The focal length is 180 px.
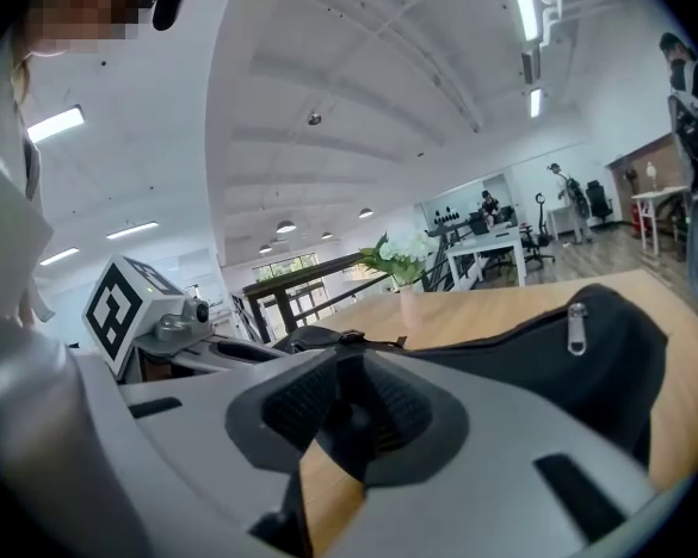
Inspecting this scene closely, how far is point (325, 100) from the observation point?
2.14 metres

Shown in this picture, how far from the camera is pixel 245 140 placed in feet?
8.15

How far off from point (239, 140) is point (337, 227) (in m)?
4.52

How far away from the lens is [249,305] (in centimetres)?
81.7

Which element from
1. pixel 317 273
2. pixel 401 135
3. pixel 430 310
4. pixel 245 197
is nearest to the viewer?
pixel 430 310

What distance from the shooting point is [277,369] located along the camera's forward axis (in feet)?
0.26

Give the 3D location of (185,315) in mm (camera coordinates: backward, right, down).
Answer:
(-127, -144, 35)

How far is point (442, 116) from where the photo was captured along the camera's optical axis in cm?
287.4

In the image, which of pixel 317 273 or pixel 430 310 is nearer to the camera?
pixel 430 310

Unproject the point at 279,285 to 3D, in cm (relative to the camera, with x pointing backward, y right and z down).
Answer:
(-88.7, -35.3, 3.6)

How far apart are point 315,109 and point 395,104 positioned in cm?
153.8

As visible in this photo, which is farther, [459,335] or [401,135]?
[401,135]

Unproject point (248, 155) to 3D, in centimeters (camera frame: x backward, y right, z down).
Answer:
(-288.9, -205.0, -247.2)

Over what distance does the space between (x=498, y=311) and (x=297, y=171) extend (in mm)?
4887

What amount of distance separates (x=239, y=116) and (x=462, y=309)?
3.66 meters

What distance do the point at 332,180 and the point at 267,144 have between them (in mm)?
2500

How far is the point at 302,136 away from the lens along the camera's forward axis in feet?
9.59

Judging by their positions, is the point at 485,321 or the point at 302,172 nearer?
the point at 485,321

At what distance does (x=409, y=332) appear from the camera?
0.50 metres

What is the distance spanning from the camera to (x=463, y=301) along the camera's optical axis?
0.56m

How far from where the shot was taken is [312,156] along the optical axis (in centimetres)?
365.3

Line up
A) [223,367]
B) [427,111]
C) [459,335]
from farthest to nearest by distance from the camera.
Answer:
1. [427,111]
2. [459,335]
3. [223,367]

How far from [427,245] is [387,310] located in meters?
0.38
